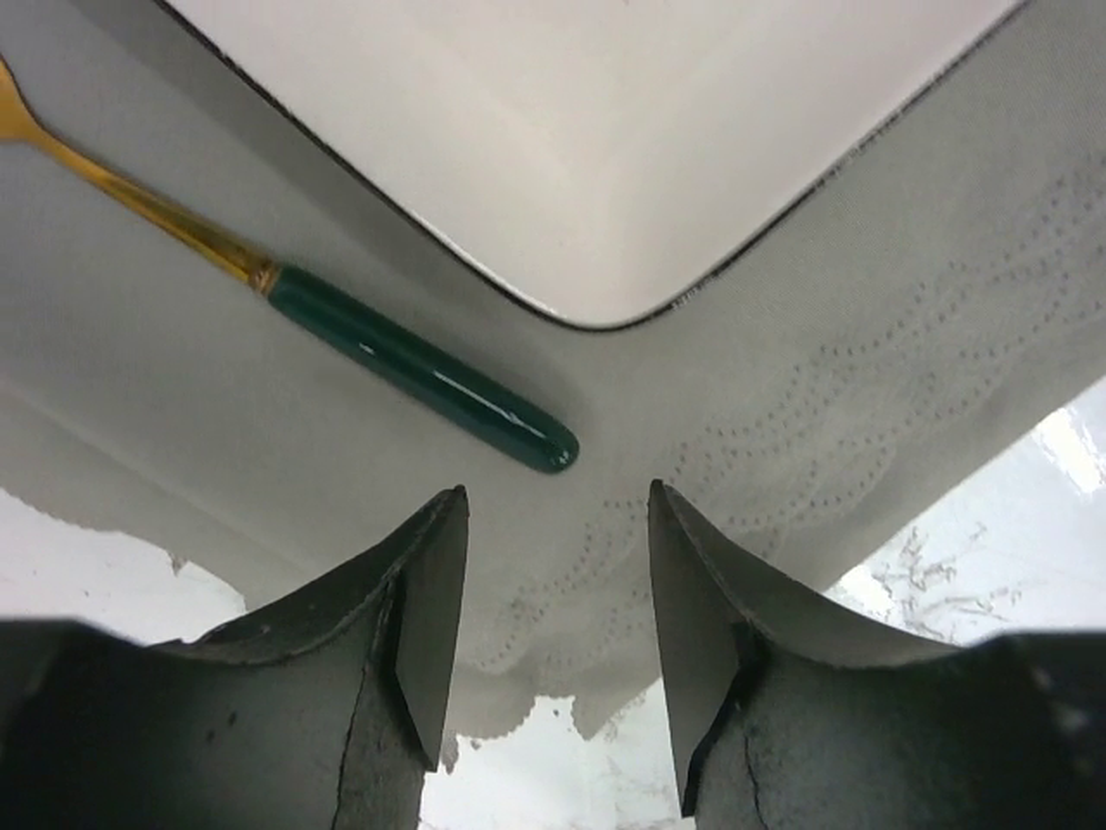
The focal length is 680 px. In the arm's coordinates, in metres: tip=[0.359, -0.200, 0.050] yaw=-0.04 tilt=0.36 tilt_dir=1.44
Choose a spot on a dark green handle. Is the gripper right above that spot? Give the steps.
Dark green handle: pixel (451, 388)
Where the gripper would land: (552, 446)
Gap right in the image ≈ -0.024 m
Gap up in the image ≈ 0.017 m
Image right, in the arm's axes = (cos(yaw), sin(yaw)) = (cos(-0.04), sin(-0.04)) = (0.999, -0.040)
Image up, in the arm's axes = (-sin(yaw), cos(yaw)) = (0.040, 0.999)
Move = gap right × image right + gap up × image up = -0.024 × (0.999, -0.040) + 0.017 × (0.040, 0.999) = (-0.023, 0.018) m
Target = tip + move = (0.359, -0.200) + (-0.023, 0.018) = (0.336, -0.182) m
Distance to move = √((-0.023)² + 0.018²) = 0.029 m
Lined up (within 0.02 m)? 0.029 ≥ 0.02, so no
